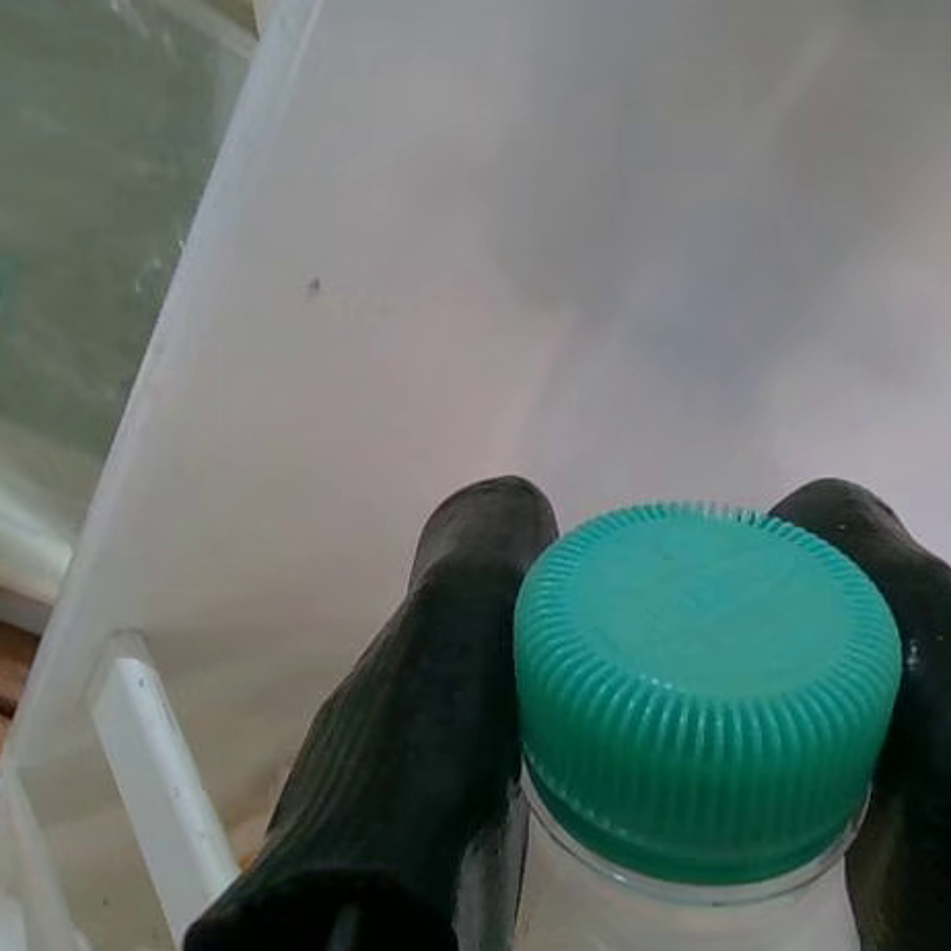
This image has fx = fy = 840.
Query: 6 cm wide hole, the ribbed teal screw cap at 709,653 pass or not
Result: yes
